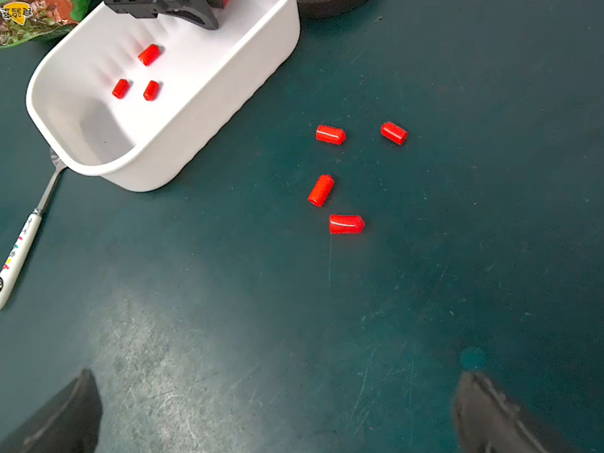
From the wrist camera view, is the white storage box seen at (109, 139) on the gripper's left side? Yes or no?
Yes
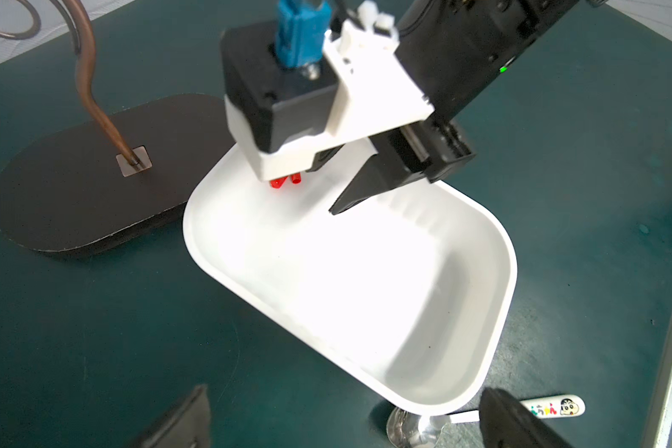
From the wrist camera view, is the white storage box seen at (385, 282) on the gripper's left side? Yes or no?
No
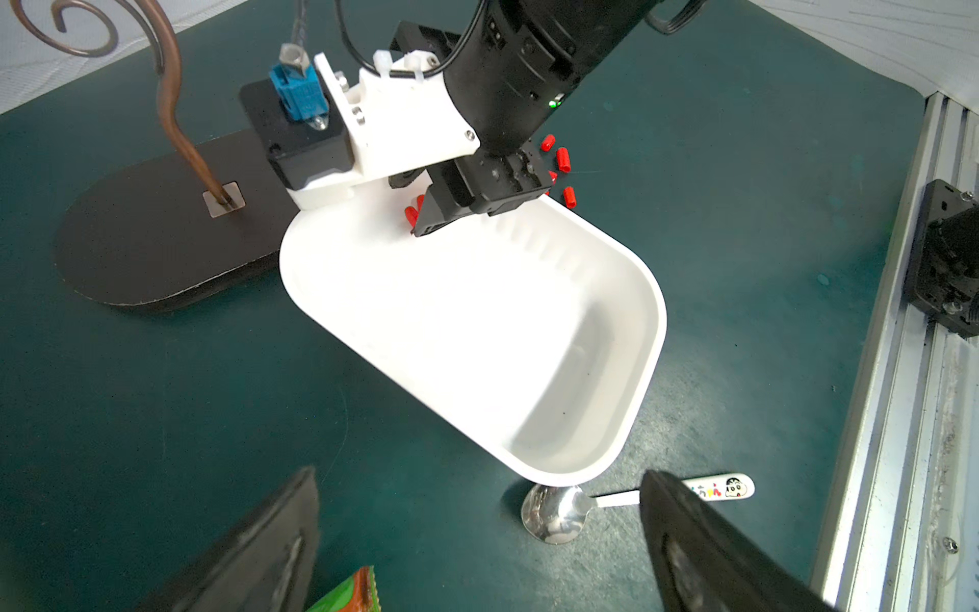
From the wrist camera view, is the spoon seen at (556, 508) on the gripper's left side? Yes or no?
No
